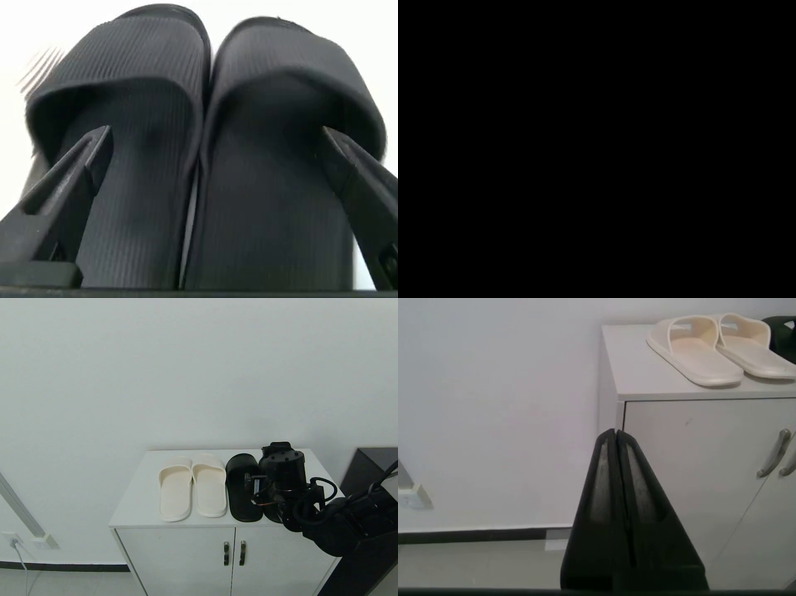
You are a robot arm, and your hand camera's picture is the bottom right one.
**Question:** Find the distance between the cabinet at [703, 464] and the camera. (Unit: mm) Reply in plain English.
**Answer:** The depth is 449 millimeters.

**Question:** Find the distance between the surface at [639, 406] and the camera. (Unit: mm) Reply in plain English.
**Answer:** The depth is 363 millimeters.

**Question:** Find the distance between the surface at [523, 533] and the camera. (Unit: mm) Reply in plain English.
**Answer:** The depth is 1036 millimeters.

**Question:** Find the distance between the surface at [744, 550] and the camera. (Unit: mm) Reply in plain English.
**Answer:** The depth is 661 millimeters.

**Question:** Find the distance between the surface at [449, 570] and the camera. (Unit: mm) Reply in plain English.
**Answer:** The depth is 973 millimeters.

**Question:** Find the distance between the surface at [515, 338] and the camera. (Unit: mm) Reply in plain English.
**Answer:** The depth is 600 millimeters.

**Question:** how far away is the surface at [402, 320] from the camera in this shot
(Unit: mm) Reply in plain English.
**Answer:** Close to 559 millimeters.

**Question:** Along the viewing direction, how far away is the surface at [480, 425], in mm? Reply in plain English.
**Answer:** I'd estimate 729 millimeters.

